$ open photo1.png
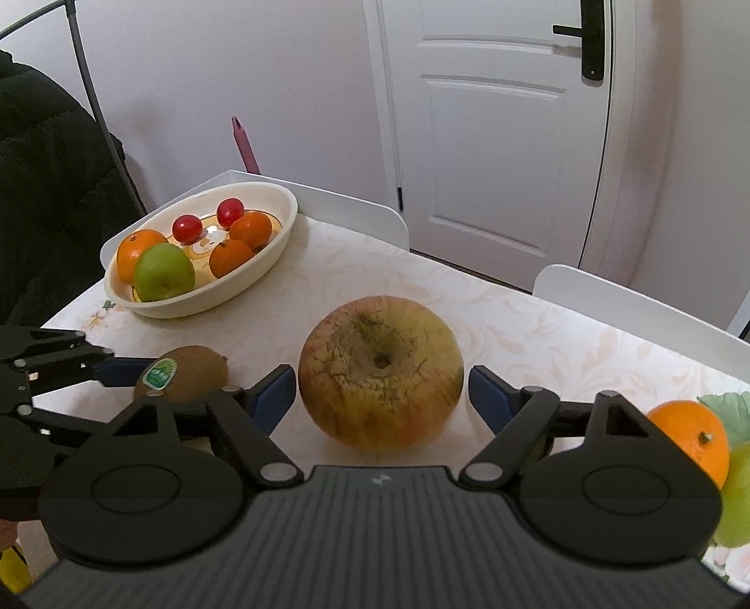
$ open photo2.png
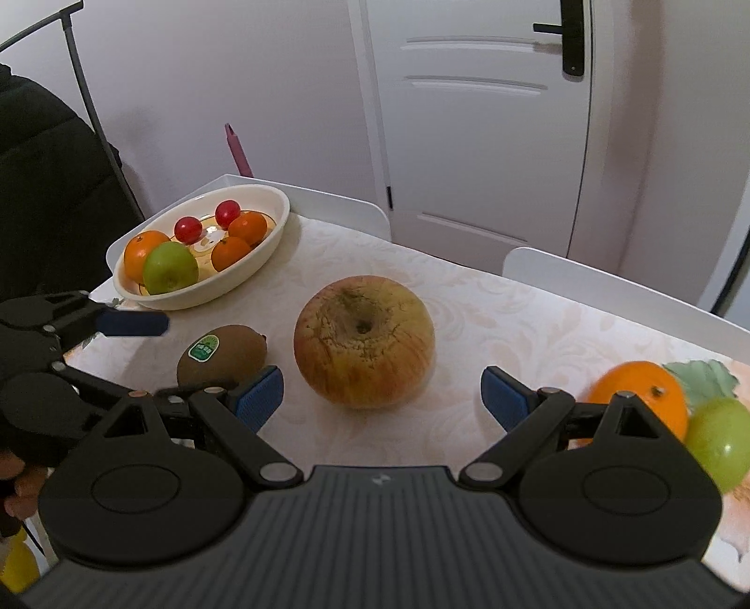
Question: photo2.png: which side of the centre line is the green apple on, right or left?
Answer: left

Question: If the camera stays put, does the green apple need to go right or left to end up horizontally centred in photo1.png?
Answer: right

